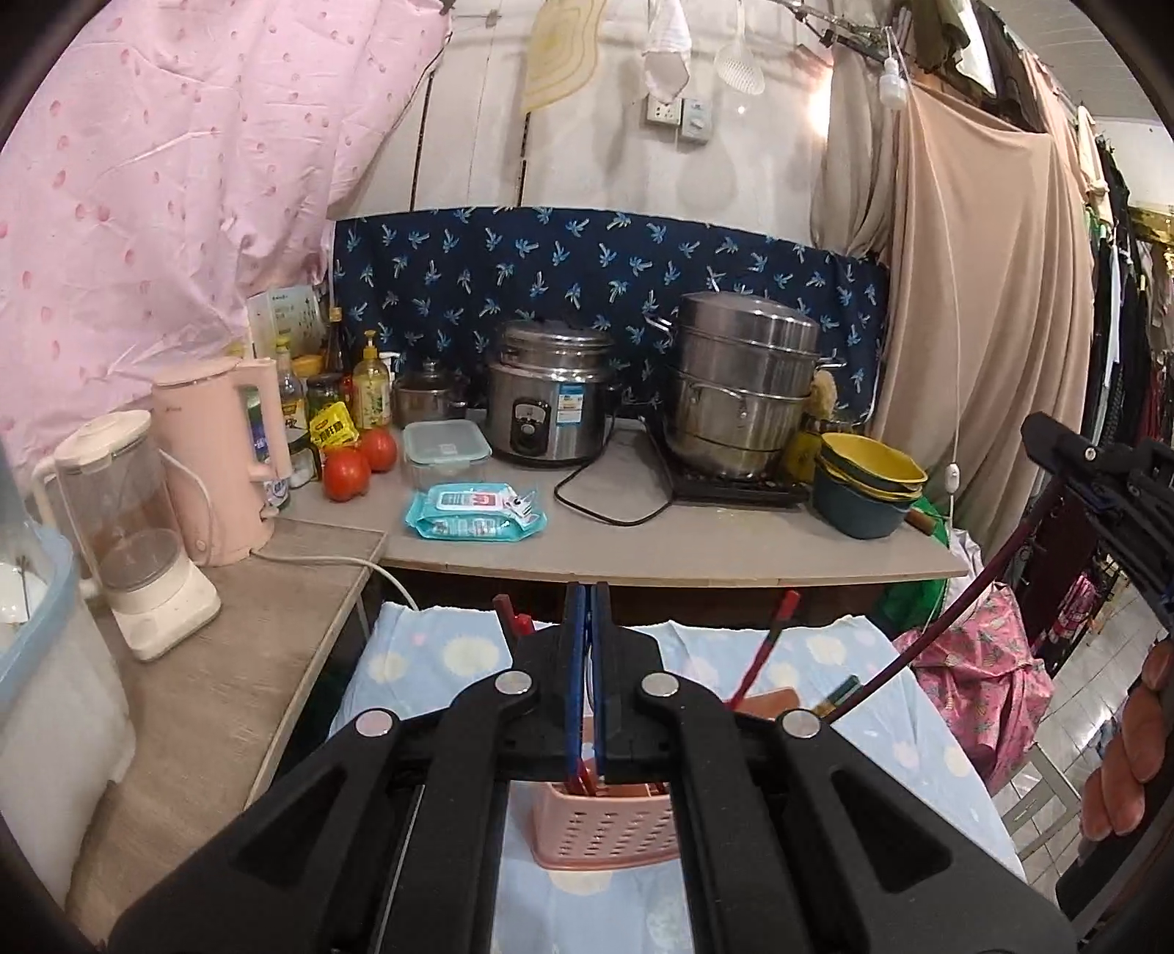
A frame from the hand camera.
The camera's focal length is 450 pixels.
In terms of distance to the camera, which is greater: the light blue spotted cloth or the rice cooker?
The rice cooker, by depth.
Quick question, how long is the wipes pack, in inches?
I'd say 7.9 inches.
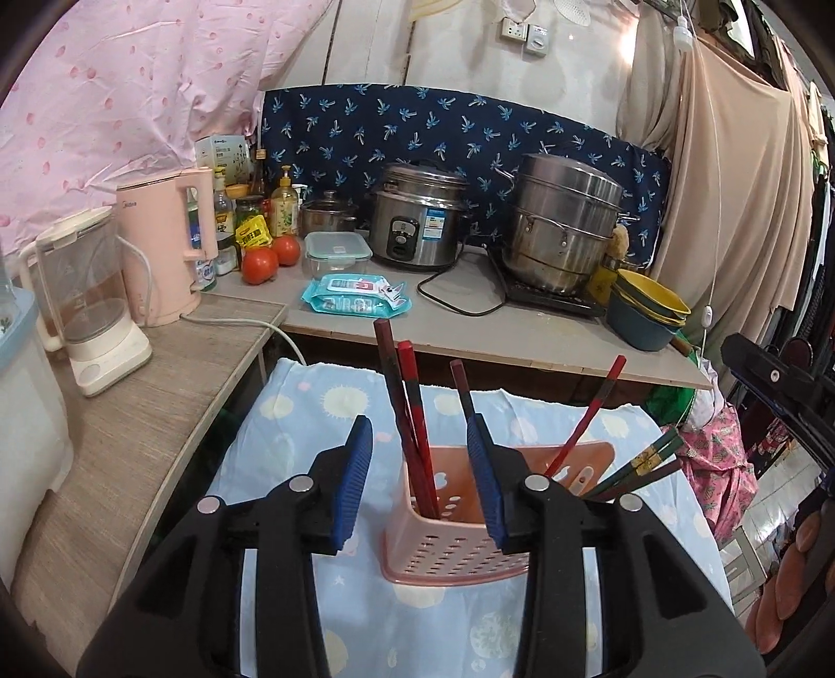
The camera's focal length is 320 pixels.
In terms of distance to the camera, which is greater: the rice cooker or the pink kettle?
The rice cooker, by depth.
